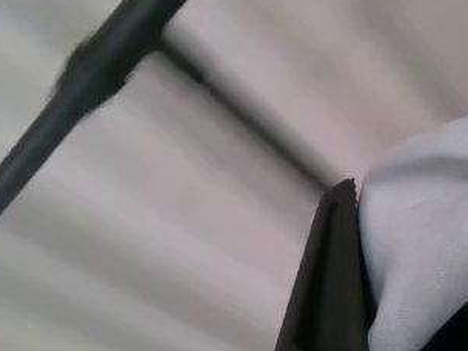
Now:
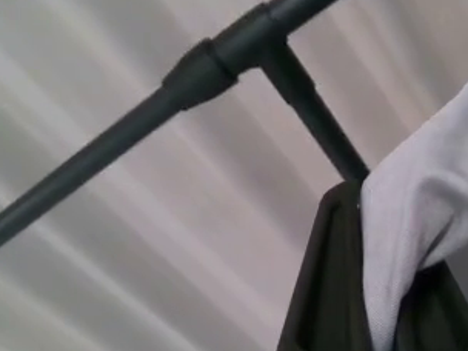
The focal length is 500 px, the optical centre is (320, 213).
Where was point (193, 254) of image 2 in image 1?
[171, 245]
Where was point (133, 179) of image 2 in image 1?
[93, 182]
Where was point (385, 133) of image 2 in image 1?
[338, 88]
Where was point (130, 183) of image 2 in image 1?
[91, 188]
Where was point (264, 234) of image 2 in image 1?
[237, 212]
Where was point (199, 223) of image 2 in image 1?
[170, 214]
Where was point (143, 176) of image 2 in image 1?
[103, 177]
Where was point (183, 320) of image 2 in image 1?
[177, 311]
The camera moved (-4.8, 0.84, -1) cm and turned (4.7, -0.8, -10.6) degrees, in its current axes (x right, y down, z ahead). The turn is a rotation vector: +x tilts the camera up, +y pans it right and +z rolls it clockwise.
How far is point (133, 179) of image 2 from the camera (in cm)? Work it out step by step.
In image 1: (93, 182)
Lens distortion: small
Corrected for the turn = (93, 182) rotated by (-4.7, 0.8, 10.6) degrees = (108, 183)
Parallax in x = 108 − 133 = -25 px
Pixels from centre = 108 − 320 = -212 px
Depth = (focal length × move right − pixels from centre × move ahead) ÷ parallax = (500 × (-4.8) − (-212) × (-1)) ÷ (-25) = (-2400 − 212) ÷ (-25) = -2612 ÷ (-25) = 104.5 cm
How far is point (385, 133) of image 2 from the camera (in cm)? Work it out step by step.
In image 1: (338, 88)
Lens distortion: small
Corrected for the turn = (338, 88) rotated by (-4.7, 0.8, 10.6) degrees = (363, 136)
Parallax in x = 363 − 385 = -22 px
Pixels from centre = 363 − 320 = 43 px
Depth = (focal length × move right − pixels from centre × move ahead) ÷ parallax = (500 × (-4.8) − 43 × (-1)) ÷ (-22) = (-2400 − (-43)) ÷ (-22) = -2357 ÷ (-22) = 107.1 cm
